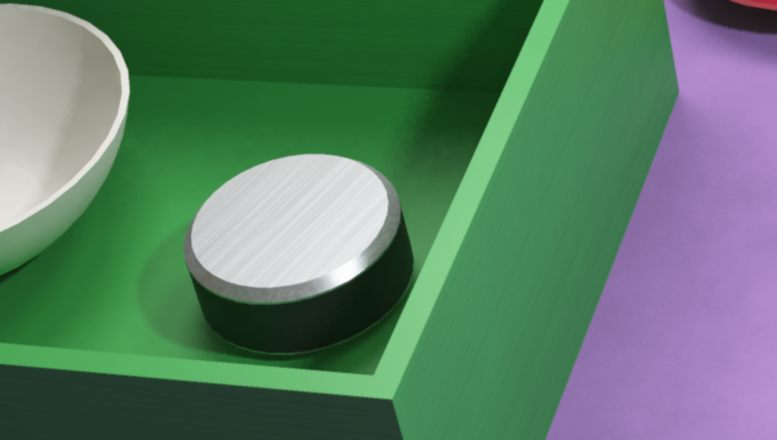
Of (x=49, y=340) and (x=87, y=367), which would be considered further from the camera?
(x=49, y=340)

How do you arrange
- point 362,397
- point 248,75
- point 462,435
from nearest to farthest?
point 362,397
point 462,435
point 248,75

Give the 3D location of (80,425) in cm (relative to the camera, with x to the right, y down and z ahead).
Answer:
(-10.1, 6.8, 92.6)

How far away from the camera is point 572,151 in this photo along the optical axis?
1.021 metres

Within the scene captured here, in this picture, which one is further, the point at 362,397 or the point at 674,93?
the point at 674,93

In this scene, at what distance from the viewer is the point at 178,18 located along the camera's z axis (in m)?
1.198

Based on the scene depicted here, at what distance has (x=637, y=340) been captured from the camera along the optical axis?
1.043 meters

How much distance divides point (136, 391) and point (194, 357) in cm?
17.5

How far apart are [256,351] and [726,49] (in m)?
0.244

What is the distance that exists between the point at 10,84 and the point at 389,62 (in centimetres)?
16.4

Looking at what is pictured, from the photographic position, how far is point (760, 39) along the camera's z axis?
1.165 meters

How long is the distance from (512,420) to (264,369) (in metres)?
0.122

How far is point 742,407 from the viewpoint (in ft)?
3.298

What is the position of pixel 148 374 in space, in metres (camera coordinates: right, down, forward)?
(-0.076, 0.049, 0.899)

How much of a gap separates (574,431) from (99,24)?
0.321 metres

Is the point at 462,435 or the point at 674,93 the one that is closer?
the point at 462,435

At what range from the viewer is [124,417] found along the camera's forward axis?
91.6 cm

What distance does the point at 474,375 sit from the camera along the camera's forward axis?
3.074 ft

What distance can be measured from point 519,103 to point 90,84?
0.886 feet

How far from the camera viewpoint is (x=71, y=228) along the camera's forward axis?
1.156 metres

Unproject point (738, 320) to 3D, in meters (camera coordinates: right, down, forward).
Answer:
(0.129, 0.037, 1.040)

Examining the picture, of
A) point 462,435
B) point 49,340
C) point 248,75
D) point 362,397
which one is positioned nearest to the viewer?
point 362,397

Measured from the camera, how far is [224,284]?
3.466 ft
